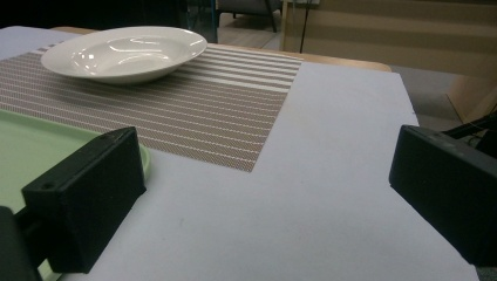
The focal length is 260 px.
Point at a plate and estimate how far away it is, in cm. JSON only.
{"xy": [123, 55], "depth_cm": 40.4}
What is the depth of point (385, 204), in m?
0.184
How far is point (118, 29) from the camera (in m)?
0.424
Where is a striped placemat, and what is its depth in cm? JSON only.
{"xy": [201, 114], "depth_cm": 28.3}
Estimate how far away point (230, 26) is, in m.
3.451
